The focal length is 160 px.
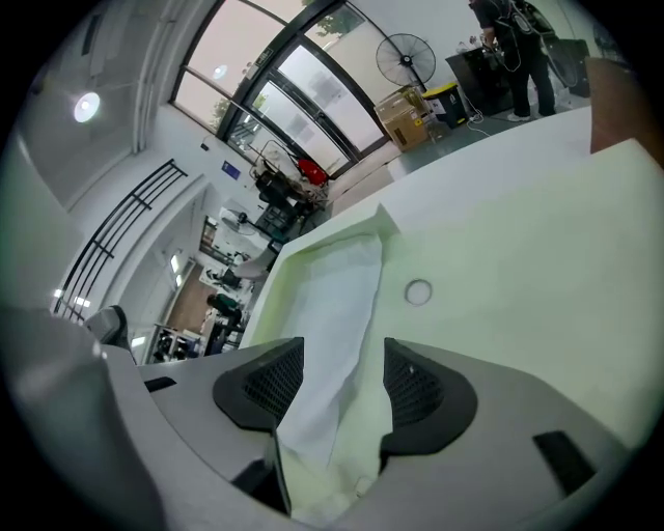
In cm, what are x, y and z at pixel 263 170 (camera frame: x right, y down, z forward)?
(-148.6, -179.5, 259.5)

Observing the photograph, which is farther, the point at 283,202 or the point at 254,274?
the point at 283,202

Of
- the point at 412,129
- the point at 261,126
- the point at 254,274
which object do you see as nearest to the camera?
the point at 254,274

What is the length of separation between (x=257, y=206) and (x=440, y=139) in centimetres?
390.7

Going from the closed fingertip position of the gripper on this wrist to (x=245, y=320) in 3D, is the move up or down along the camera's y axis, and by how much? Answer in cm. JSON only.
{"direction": "down", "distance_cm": 113.9}

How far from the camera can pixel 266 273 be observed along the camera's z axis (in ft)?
3.363

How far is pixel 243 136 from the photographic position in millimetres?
2430

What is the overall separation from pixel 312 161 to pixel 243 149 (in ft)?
5.281

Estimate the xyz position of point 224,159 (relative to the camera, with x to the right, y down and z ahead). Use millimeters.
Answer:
(-2476, -2240, 2547)

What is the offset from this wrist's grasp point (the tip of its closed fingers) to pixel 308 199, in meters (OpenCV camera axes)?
(-0.570, -1.231, 2.641)

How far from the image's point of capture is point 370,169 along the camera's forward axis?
7.460ft

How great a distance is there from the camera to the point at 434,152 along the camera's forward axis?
4.755ft

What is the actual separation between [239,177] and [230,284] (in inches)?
132.51

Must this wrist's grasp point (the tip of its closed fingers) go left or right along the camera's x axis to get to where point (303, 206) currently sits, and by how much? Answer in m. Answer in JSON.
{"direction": "left", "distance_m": 0.592}

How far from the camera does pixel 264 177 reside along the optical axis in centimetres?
192.5

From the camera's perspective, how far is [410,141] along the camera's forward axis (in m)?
1.737

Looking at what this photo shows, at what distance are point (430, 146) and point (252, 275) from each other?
2442 mm

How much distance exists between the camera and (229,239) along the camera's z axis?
4.017m

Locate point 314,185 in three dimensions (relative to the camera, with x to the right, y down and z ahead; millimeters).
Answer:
(-491, -1537, 2870)

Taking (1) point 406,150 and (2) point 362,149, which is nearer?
(1) point 406,150

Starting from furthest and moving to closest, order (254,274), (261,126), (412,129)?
(261,126)
(412,129)
(254,274)

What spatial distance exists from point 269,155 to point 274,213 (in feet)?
4.511

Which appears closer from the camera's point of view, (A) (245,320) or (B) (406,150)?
(B) (406,150)

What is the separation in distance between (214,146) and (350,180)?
9.862ft

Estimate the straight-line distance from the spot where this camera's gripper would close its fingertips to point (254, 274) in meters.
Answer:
1.217

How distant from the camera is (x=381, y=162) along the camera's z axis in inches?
85.85

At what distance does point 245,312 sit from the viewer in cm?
309.2
